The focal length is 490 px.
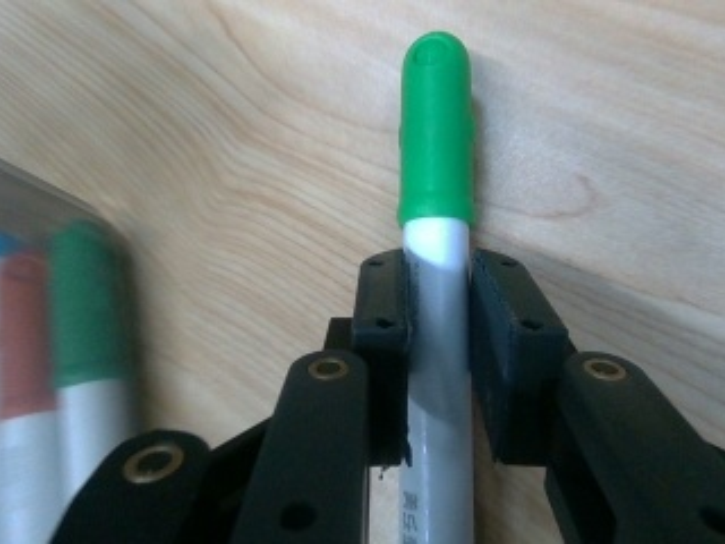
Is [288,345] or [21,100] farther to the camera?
[21,100]

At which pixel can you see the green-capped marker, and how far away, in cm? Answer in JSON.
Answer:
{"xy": [436, 125], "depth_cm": 9.8}

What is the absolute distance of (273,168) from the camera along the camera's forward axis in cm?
14.3

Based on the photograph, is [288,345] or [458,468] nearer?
[458,468]

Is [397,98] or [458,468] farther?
[397,98]

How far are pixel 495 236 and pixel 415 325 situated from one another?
1.51 inches

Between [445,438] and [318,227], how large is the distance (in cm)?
6.9

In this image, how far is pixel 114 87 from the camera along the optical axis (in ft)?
0.564

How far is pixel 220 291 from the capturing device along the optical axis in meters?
0.142

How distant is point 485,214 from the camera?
0.120 metres

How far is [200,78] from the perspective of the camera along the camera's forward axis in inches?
6.27

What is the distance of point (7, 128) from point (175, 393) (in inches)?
4.90

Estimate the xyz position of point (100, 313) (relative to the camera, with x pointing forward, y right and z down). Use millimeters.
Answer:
(135, -70, 11)

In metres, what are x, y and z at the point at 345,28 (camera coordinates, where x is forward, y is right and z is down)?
(0.144, -0.005, -0.071)

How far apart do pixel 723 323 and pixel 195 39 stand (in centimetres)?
16.9

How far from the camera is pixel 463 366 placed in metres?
0.091

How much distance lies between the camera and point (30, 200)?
134 mm

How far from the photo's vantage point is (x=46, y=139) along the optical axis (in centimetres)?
17.8
